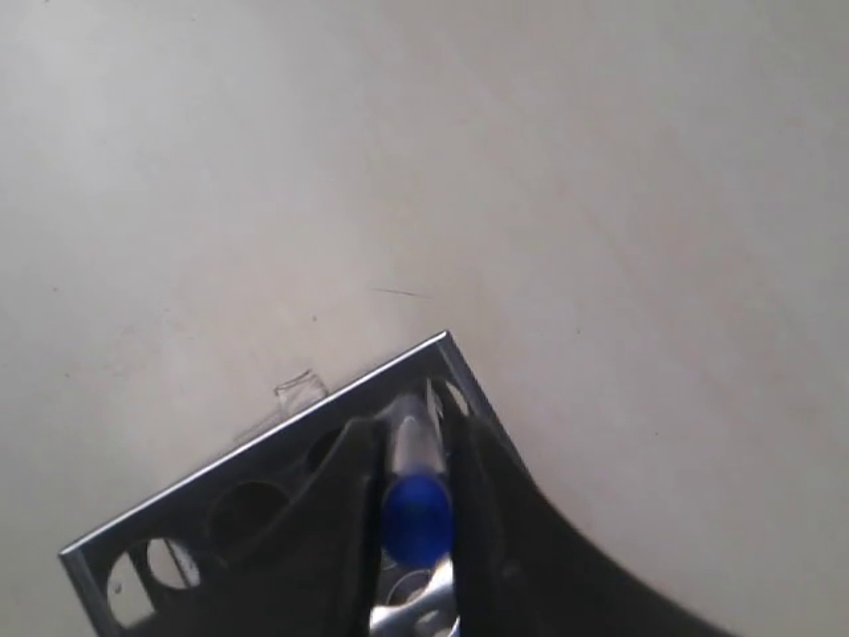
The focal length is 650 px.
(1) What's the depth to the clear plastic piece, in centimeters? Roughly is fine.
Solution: 26
